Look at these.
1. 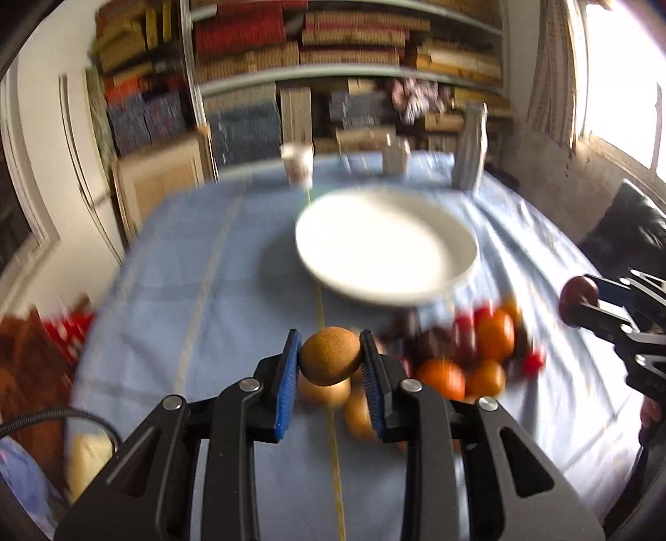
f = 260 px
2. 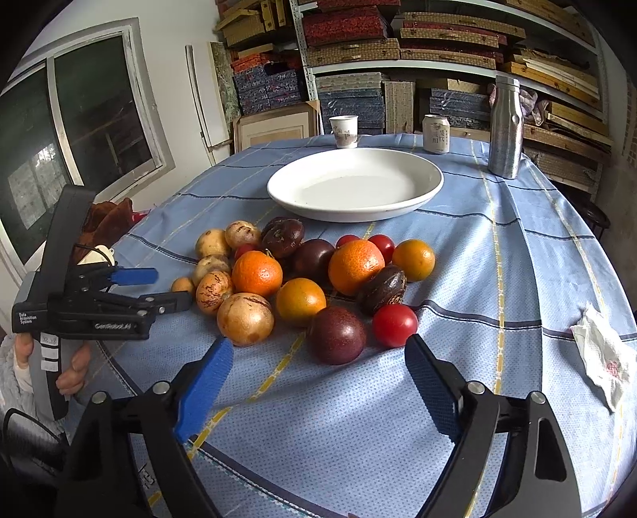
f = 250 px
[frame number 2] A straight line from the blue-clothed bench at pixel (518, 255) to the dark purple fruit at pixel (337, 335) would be 21.6 cm long.
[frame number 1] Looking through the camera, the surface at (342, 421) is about 19.6 cm away.
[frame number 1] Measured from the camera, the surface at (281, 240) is 39.4 cm away.
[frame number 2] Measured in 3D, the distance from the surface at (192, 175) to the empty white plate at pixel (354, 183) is 141.8 cm.
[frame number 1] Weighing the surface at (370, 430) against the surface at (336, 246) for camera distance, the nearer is the surface at (370, 430).
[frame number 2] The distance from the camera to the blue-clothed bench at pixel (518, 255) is 20.0 cm.
